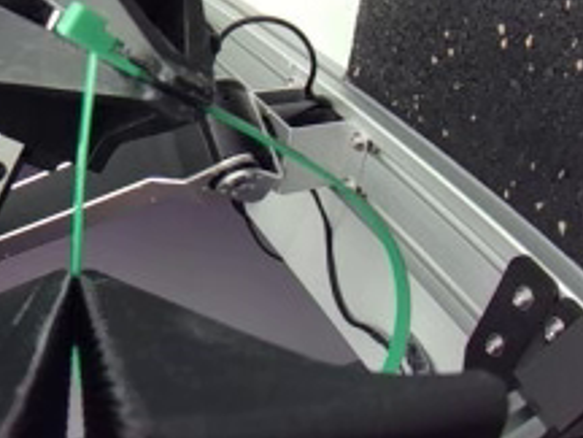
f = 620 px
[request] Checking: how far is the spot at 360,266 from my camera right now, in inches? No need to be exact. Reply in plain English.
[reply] The spot at 360,266 has a depth from the camera of 22 inches.
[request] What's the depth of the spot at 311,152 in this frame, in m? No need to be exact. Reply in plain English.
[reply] In this image, the depth of the spot at 311,152 is roughly 0.46 metres.
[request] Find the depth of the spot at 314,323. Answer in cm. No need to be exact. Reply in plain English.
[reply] The camera sees the spot at 314,323 at a depth of 173 centimetres.
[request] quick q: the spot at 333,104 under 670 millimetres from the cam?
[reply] Yes
